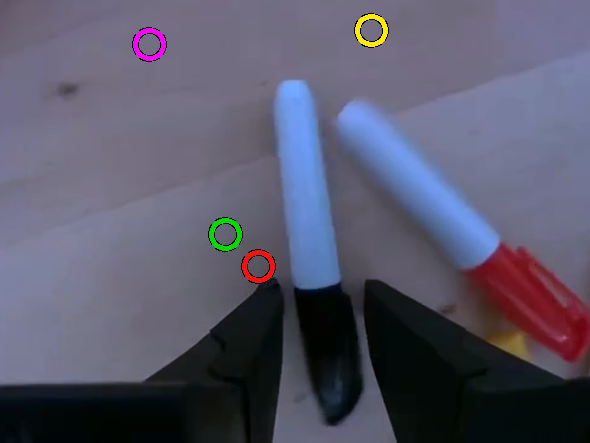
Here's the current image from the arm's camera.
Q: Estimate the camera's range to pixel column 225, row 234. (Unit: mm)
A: 104 millimetres
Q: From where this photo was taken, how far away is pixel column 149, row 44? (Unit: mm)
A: 96 millimetres
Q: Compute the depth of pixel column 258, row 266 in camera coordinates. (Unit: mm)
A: 105 millimetres
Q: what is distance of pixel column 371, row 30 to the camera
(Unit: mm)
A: 97 millimetres
